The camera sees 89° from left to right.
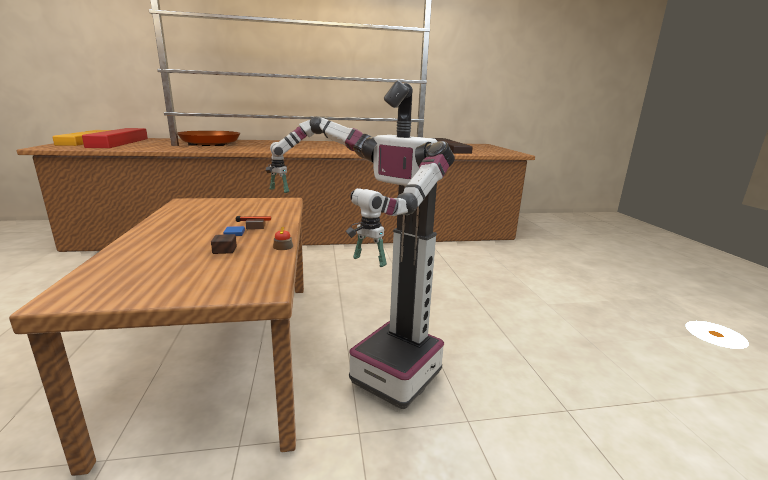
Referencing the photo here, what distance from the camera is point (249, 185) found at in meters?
3.94

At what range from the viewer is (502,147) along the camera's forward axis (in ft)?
16.46

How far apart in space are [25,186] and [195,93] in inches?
90.56

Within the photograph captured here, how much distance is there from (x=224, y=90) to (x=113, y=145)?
4.655 ft

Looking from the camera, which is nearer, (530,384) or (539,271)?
(530,384)

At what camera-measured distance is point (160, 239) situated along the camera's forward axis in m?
2.07

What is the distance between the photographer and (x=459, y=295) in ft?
10.75

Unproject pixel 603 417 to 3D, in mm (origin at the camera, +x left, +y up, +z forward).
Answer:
(-1137, -920, 2034)

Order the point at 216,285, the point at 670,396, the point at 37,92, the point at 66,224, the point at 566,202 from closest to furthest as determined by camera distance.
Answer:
the point at 216,285 → the point at 670,396 → the point at 66,224 → the point at 37,92 → the point at 566,202

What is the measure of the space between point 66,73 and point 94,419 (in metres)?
4.21

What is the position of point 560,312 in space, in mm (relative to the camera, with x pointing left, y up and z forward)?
(-1376, -565, 3061)

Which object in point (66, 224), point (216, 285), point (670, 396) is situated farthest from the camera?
point (66, 224)

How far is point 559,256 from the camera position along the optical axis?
4.21 m

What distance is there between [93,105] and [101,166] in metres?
1.38

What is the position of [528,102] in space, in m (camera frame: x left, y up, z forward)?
(-1.956, 1.862, 5.315)

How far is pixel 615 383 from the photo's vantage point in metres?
2.29

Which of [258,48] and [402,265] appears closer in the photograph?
[402,265]

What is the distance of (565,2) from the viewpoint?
4965mm

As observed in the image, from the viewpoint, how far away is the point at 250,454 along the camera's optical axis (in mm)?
1753

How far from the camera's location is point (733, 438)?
1.93 metres

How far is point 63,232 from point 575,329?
4.63 meters

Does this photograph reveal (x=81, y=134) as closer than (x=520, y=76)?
Yes

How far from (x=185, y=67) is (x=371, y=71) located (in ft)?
7.08
